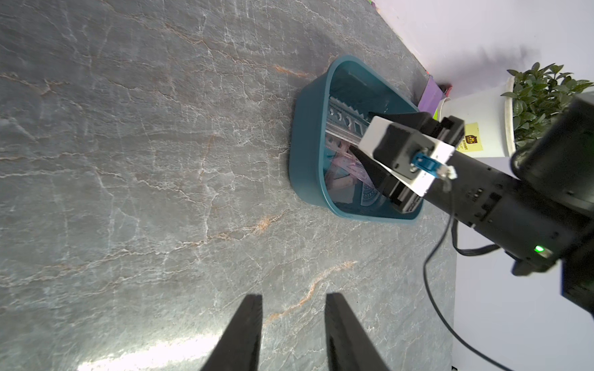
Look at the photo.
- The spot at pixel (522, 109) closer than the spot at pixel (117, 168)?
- No
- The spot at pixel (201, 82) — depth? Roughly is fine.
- Approx. 8 in
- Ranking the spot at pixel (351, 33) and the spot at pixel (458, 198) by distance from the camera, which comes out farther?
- The spot at pixel (351, 33)
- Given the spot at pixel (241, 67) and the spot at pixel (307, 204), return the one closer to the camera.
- The spot at pixel (241, 67)
